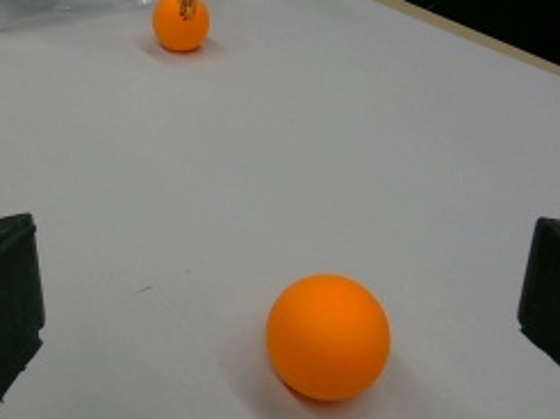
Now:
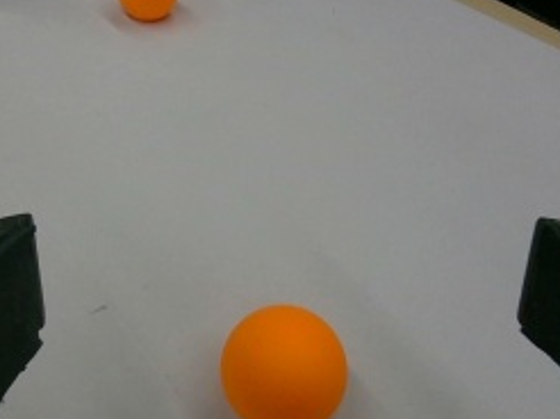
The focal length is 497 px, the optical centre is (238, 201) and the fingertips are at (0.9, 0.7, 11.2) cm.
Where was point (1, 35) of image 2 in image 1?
[47, 61]
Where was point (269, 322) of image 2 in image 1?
[313, 288]
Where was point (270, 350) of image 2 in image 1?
[315, 315]
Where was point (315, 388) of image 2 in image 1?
[359, 350]
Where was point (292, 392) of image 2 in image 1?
[339, 350]
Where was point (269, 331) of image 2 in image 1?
[314, 296]
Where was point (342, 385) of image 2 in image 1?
[386, 349]
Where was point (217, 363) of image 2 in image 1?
[261, 332]
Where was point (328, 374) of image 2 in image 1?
[373, 336]
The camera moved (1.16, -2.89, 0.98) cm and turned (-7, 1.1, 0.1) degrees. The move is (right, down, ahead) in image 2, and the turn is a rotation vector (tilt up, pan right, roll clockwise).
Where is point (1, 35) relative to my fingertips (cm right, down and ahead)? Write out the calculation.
Same point in image 1: (47, 61)
Lens distortion: small
With the camera's turn undone = (47, 61) rotated by (7, -1.1, -0.1) degrees = (27, -8)
Parallax in y = -8 − 35 = -43 px
Pixels from centre = -8 − 201 = -209 px
Depth = (focal length × move down − pixels from centre × move ahead) / parallax = (497 × (-2.89) − (-209) × 0.98) / (-43) = (-1436.33 − (-204.82)) / (-43) = -1231.51 / (-43) = 28.6 cm
Right of the camera ≈ -13.8 cm
Down from the camera ≈ -9.6 cm
From the fingertips = (right, down, depth) − fingertips = (-13.8, -9.6, 28.6) − (0.9, 0.7, 11.2) = (-14.7, -10.3, 17.4) cm
Would the fingertips close on that exact spot? no
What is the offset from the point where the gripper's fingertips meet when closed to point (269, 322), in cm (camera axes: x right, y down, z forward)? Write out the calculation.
Same point in image 1: (313, 288)
Lens distortion: small
With the camera's turn undone = (313, 288) rotated by (7, -1.1, -0.1) degrees = (302, 226)
Parallax in y = 226 − 322 = -96 px
Pixels from centre = 226 − 201 = 25 px
Depth = (focal length × move down − pixels from centre × move ahead) / parallax = (497 × (-2.89) − 25 × 0.98) / (-96) = (-1436.33 − 24.5) / (-96) = -1460.83 / (-96) = 15.2 cm
Right of the camera = (x − centre x) × depth / focal length = (269 − 238) × 15.2 / 497 = 0.9 cm
Down from the camera = (y − centre y) × depth / focal length = (322 − 201) × 15.2 / 497 = 3.7 cm
From the fingertips = (right, down, depth) − fingertips = (0.9, 3.7, 15.2) − (0.9, 0.7, 11.2) = (0.0, 3.0, 4.0) cm
Would the fingertips close on that exact spot? no
